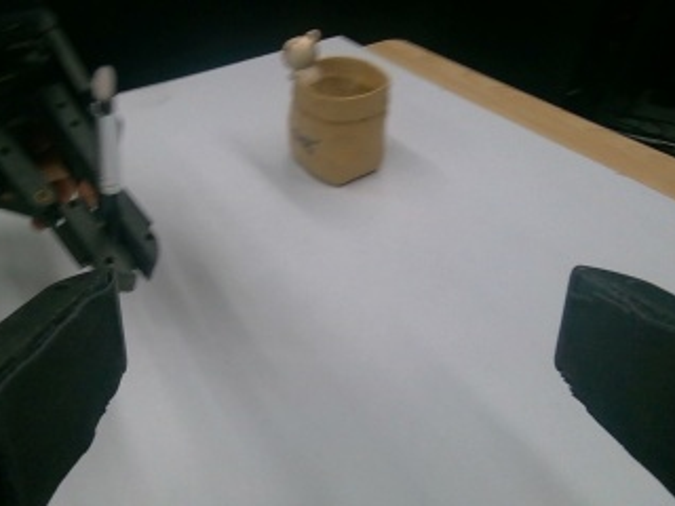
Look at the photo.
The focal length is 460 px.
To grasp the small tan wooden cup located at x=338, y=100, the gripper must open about 7.2 centimetres.
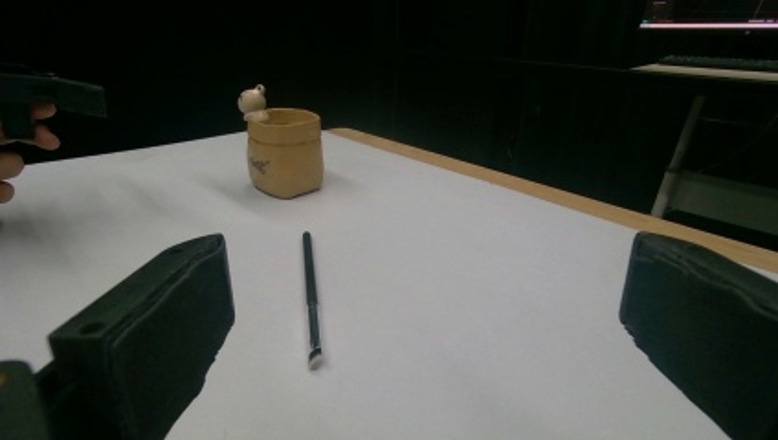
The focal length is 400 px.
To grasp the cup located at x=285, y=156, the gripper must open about 7.3 centimetres.
